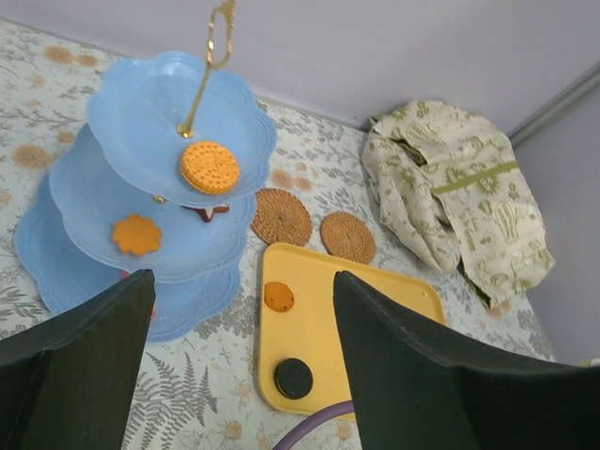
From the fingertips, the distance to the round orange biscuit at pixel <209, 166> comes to 18 centimeters.
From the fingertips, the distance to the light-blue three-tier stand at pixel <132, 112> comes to 23 centimeters.
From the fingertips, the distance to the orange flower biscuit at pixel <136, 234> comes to 24 centimeters.
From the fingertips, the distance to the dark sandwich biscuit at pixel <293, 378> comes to 36 centimeters.
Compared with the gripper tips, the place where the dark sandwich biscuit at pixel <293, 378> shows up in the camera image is lower.
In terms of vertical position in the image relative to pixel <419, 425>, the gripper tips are further up.
